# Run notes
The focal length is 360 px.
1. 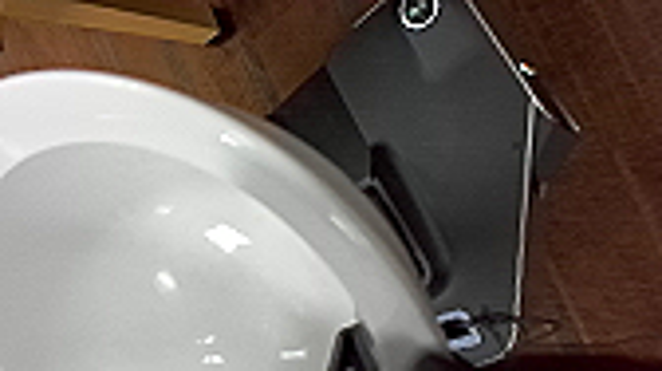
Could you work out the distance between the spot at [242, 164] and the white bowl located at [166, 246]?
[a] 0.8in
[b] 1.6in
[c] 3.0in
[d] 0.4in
c
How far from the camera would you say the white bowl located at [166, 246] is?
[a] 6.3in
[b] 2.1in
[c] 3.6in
a
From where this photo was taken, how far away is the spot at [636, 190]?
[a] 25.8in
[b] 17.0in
a
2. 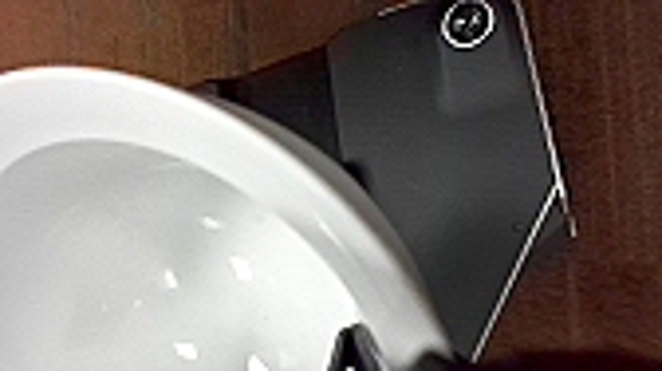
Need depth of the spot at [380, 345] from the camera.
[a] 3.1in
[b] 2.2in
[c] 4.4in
c
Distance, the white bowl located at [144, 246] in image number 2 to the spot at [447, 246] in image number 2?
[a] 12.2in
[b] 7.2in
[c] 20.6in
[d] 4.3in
a
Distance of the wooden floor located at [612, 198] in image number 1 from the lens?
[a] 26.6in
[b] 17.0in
a
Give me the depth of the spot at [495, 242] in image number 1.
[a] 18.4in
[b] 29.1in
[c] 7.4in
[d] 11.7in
a
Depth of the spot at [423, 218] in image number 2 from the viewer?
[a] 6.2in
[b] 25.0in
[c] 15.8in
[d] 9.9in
c
